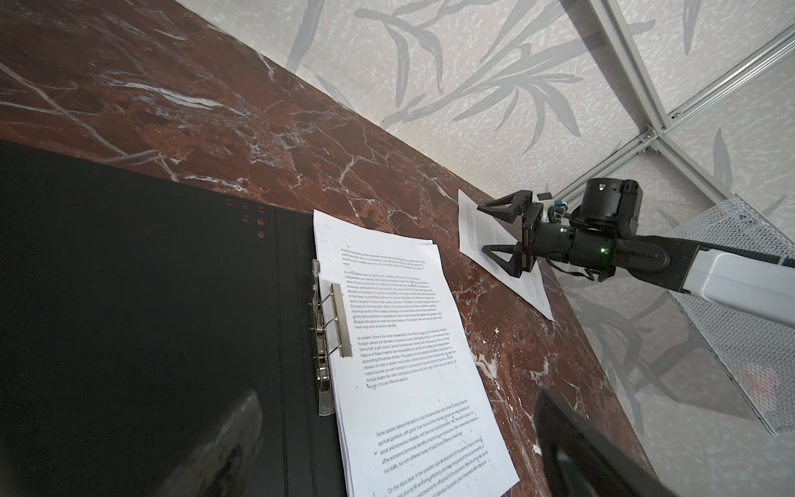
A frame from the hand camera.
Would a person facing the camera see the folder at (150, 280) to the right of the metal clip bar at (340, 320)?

Yes.

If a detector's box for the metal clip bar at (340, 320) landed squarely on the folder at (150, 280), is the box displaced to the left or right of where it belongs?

Left.

